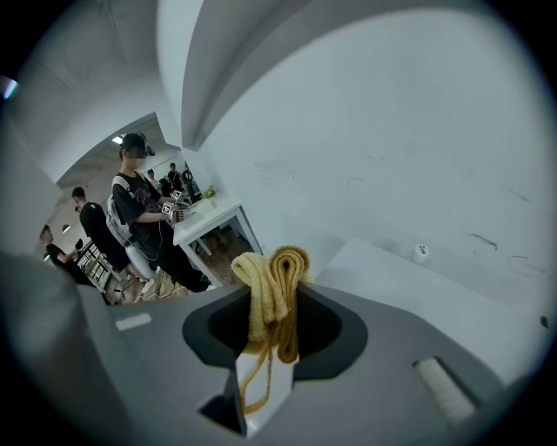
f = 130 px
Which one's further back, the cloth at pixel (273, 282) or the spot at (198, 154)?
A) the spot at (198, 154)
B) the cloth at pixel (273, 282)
A
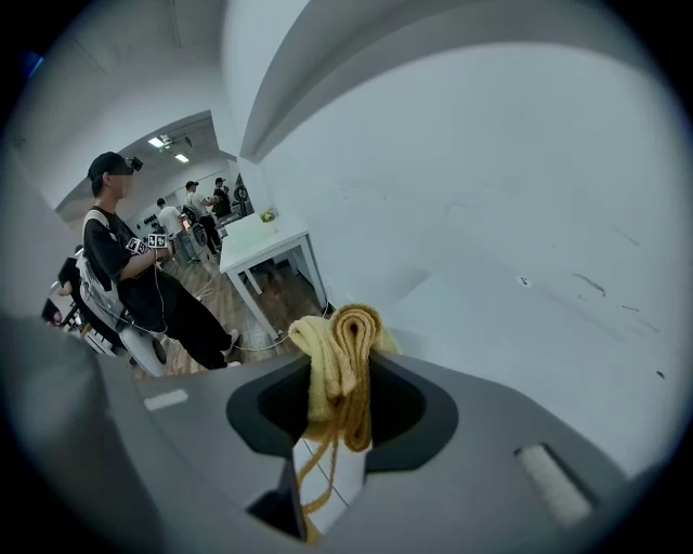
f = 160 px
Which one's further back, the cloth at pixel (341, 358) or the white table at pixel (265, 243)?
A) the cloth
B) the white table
B
